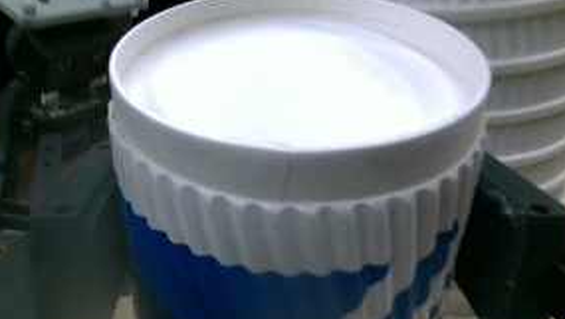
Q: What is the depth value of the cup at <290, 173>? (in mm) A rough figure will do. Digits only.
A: 53
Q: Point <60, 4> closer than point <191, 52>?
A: No
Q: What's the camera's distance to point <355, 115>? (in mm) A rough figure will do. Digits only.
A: 68
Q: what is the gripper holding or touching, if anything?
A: it looks like it has a white and blue ribbed paper cup between its dark jaws.
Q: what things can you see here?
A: there's an upside-down white and blue ribbed paper cup, a stack of white ribbed cups behind it, and some dark gripper parts.
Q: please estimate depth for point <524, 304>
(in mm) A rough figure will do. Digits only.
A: 79
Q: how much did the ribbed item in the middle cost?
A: i can't tell the price from the photo.
